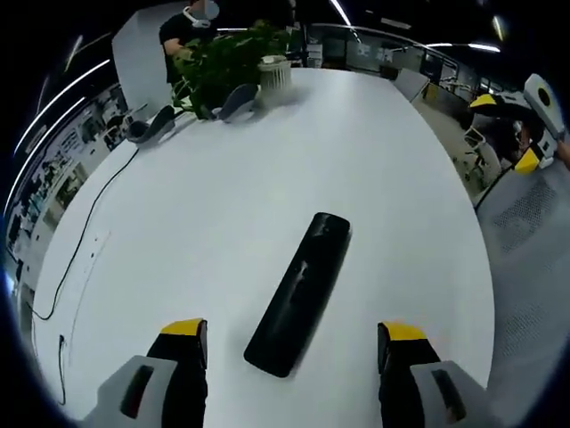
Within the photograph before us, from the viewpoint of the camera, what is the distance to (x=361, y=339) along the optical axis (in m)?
0.128

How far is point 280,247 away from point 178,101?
0.530m

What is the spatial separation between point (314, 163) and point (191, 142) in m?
0.282

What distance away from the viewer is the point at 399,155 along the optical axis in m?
0.267

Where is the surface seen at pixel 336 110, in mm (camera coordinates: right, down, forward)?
(97, -294, 381)

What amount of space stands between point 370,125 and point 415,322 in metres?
0.372

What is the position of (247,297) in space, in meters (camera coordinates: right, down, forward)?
(-0.042, 0.057, 0.152)

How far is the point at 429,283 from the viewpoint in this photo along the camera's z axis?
0.487 feet

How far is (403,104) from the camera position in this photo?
1.538 ft

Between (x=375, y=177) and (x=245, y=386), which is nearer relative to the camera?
(x=245, y=386)

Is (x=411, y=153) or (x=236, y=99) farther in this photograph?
(x=236, y=99)

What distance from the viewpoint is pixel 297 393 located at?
105mm

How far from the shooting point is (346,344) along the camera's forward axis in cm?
12.7

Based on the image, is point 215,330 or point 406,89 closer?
point 215,330

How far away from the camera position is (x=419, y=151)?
282 millimetres

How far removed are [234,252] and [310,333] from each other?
0.103 m

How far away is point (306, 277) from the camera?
0.147 metres

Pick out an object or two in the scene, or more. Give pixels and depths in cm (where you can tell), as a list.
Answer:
- person (183, 28)
- potted plant (227, 66)
- black cable (77, 250)
- white pot (274, 76): 34.2 cm
- long black remote control (301, 292): 14.0 cm
- white table (223, 196): 22.2 cm
